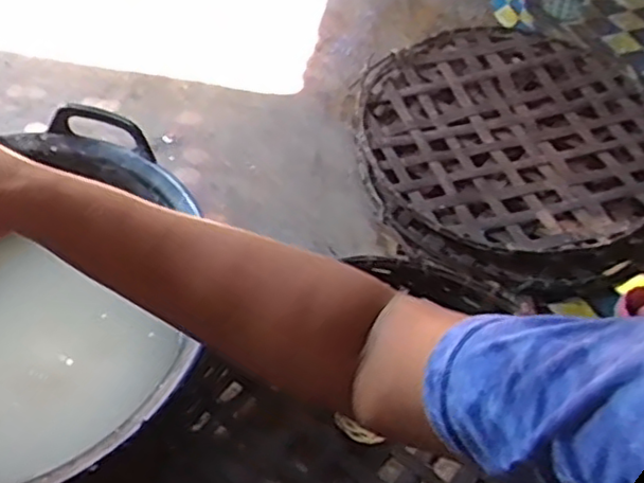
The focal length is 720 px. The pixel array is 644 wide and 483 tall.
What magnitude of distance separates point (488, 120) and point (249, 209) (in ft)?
1.18

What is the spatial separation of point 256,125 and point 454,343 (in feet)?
2.42

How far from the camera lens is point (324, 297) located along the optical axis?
1.369 feet

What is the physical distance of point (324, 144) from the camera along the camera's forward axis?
3.417 ft

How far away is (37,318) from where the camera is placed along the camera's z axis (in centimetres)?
74.2

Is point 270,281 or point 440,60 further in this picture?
point 440,60

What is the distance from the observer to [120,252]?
1.336ft

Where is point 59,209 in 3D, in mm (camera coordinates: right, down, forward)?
(-145, -18, 393)

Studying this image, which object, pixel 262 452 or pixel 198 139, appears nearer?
pixel 262 452

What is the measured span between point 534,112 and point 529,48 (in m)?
0.14

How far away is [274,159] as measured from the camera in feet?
3.38

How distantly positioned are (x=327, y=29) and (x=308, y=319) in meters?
0.88

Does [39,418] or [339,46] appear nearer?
[39,418]

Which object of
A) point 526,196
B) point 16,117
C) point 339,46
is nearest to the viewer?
point 526,196

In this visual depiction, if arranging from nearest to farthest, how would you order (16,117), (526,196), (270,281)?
(270,281) → (526,196) → (16,117)

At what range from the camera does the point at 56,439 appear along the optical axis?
0.74 meters

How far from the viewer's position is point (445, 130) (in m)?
1.01

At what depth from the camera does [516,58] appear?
1105 mm

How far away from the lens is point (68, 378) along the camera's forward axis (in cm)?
75.5

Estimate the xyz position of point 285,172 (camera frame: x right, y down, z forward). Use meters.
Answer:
(-0.052, -0.098, 1.022)

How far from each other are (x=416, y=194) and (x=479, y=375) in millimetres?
599

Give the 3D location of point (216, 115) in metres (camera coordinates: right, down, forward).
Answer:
(-0.157, -0.187, 1.068)

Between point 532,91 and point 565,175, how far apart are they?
0.16m
